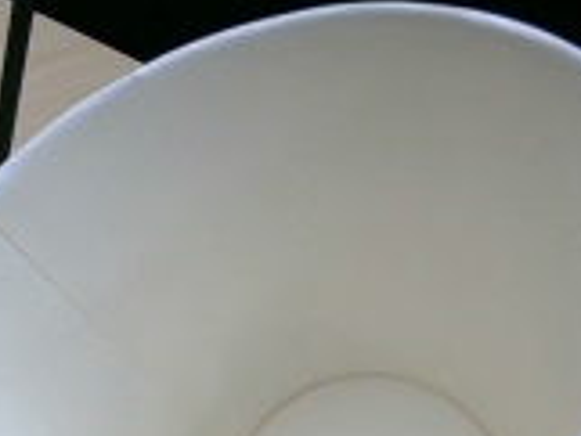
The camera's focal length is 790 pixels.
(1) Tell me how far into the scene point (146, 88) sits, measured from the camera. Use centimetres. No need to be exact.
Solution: 10 centimetres, roughly.
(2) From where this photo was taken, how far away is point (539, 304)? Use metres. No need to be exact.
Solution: About 0.10 metres from the camera.
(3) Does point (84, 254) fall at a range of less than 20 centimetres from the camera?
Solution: Yes.
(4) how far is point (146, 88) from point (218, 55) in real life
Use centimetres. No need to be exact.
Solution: They're about 1 centimetre apart.
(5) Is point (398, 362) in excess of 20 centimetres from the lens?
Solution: No.
